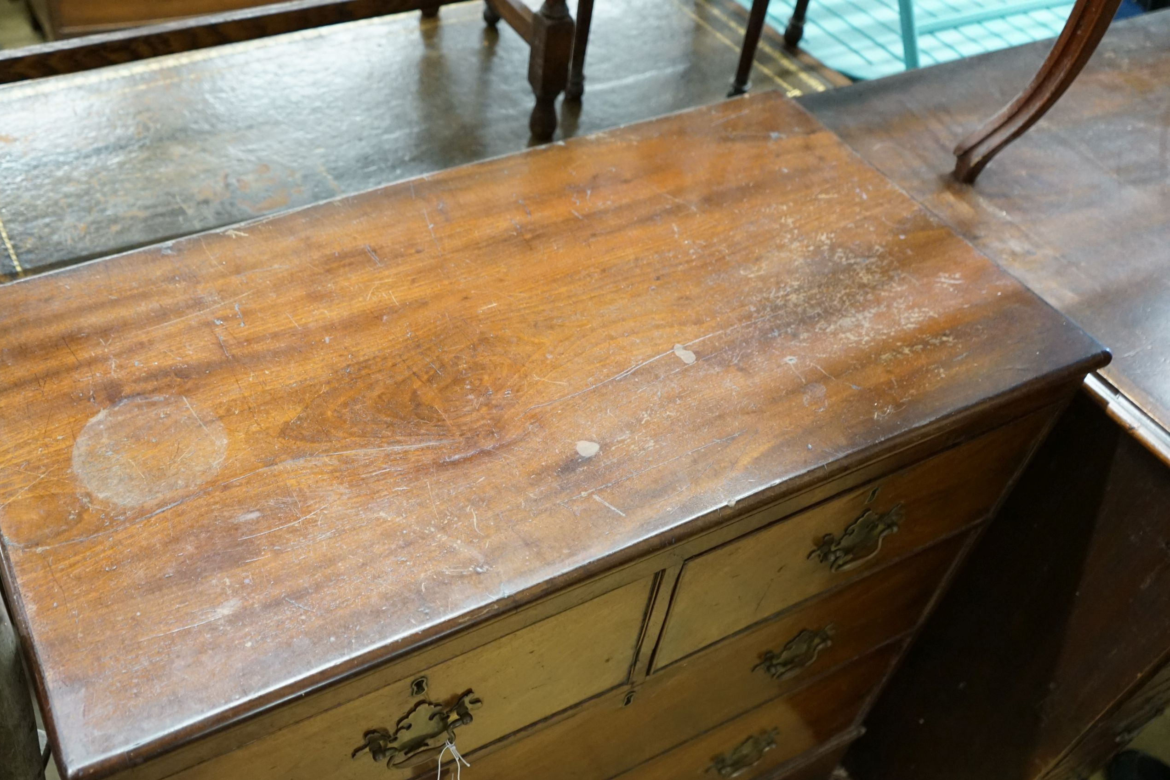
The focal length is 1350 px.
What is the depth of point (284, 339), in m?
0.97
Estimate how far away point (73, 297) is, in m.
0.98
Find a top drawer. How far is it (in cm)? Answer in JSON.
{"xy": [383, 737], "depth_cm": 90.9}
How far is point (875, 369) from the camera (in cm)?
98.0
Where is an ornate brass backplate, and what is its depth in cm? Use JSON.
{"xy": [419, 732], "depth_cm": 93.0}
